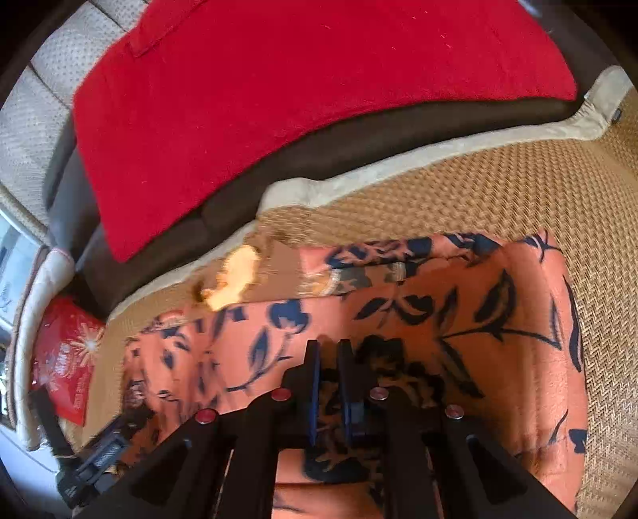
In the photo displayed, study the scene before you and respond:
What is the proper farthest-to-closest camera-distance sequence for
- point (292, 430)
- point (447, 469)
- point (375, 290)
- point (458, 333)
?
point (375, 290), point (458, 333), point (292, 430), point (447, 469)

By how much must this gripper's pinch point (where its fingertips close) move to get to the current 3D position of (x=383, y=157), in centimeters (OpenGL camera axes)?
(6.8, 16.8, -11.4)

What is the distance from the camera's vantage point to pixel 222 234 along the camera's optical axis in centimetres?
32.5

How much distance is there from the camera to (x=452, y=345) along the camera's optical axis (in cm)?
9.8

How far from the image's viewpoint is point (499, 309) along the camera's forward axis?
0.082 metres

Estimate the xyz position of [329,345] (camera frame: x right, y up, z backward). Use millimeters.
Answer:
(5, -38, -133)

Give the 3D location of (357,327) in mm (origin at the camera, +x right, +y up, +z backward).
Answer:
(20, -28, -133)

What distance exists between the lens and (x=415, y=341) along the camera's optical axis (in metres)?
0.114

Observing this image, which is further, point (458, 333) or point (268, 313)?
point (268, 313)

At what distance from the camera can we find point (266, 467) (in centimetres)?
4.9

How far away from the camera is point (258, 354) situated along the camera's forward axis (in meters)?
0.139

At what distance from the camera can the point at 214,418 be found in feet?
0.220

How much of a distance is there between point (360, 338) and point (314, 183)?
19.6cm

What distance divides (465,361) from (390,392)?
0.132ft

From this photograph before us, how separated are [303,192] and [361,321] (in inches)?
6.97

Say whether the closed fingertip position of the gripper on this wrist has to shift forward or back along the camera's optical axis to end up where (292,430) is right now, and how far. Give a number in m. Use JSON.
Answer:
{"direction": "back", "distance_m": 0.060}

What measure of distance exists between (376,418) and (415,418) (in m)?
0.013

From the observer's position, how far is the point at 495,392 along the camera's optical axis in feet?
0.239

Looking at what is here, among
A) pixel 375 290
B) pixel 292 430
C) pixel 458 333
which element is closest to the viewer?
pixel 292 430

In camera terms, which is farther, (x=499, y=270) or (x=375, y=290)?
(x=375, y=290)

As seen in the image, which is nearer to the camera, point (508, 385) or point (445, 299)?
point (508, 385)

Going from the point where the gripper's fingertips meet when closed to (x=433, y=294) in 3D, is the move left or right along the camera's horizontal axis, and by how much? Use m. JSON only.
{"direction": "right", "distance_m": 0.056}

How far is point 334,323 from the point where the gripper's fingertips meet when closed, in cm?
1.5

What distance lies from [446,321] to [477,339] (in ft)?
0.064

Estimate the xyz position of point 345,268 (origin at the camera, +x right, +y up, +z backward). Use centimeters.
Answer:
(1.6, 0.5, -15.4)

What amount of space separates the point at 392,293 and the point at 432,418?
7.5 cm

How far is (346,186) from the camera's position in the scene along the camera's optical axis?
25.3 cm
